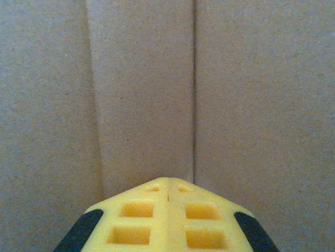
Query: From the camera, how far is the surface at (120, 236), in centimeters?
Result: about 5.9 centimeters
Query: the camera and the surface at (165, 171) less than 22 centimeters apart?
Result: yes
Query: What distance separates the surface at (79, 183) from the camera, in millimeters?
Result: about 81 millimeters
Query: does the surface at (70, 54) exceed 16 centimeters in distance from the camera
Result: no
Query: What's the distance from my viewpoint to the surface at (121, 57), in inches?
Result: about 3.1 inches
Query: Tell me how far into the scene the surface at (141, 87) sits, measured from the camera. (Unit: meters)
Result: about 0.083 meters
